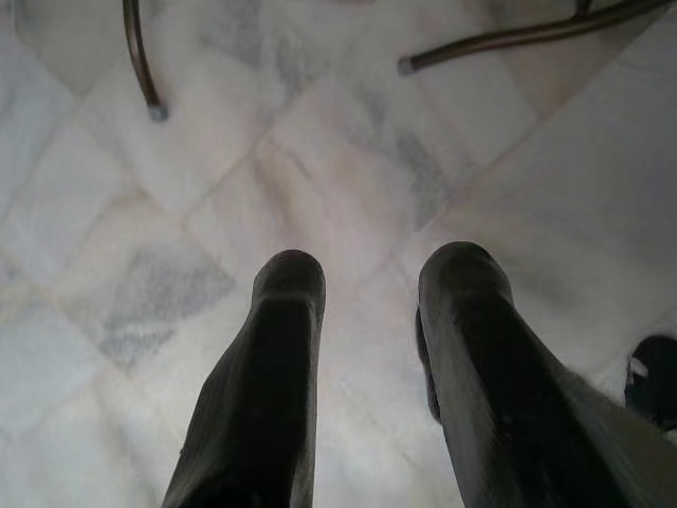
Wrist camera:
<question>What distance is there between the tiled floor at (317, 189) and the surface at (305, 128)? [centimetres]</question>
<answer>About 9.0 centimeters.</answer>
<question>how far away is the tiled floor at (317, 189) from the camera in this shot
[centimetres]</question>
<answer>About 61.9 centimeters.</answer>
<question>distance camera the surface at (383, 127)
[centimetres]</question>
<answer>About 60.7 centimeters.</answer>
<question>Judging from the image, how far is the surface at (80, 355) from the surface at (171, 245)? [centimetres]</question>
<answer>About 22.7 centimeters.</answer>
<question>What's the camera depth reading for the surface at (127, 105)? [centimetres]</question>
<answer>About 64.9 centimeters.</answer>
<question>How much distance separates the camera from the surface at (453, 174)? [centimetres]</question>
<answer>About 59.7 centimeters.</answer>
<question>Tell me how far it is between the surface at (127, 105) and the surface at (383, 127). [centimetres]</question>
<answer>About 38.6 centimeters.</answer>
